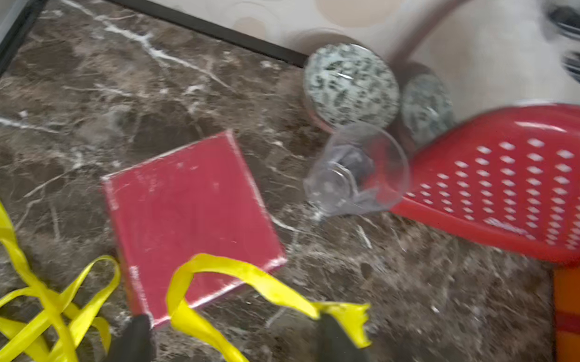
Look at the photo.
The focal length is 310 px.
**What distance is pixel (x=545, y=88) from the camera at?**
27.3 centimeters

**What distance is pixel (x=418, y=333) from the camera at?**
39.2 centimeters

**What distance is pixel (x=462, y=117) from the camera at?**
29.7 centimeters

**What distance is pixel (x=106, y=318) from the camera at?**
29.9 centimeters

